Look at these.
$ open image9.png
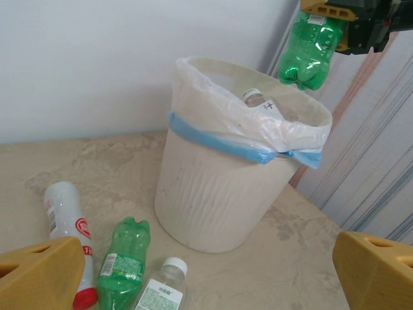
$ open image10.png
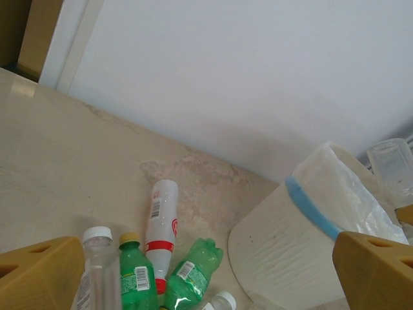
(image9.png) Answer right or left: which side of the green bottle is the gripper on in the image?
left
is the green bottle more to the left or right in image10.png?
left
